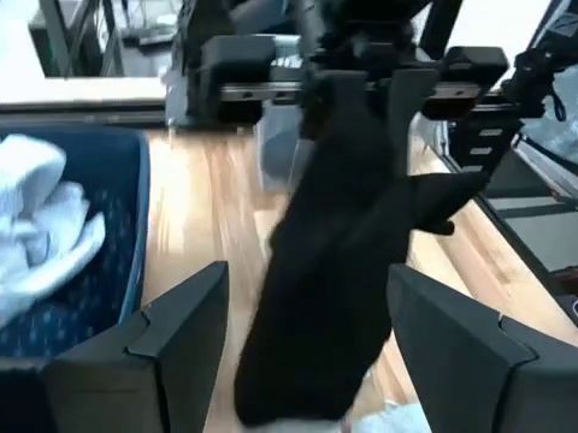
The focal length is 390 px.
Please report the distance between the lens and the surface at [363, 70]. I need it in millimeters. Around 230 mm
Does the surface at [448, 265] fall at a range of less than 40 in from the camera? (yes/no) Yes
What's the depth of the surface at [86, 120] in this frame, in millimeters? Around 602 mm
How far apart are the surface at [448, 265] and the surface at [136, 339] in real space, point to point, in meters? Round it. Around 0.46 m
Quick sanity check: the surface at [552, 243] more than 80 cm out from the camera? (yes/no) Yes
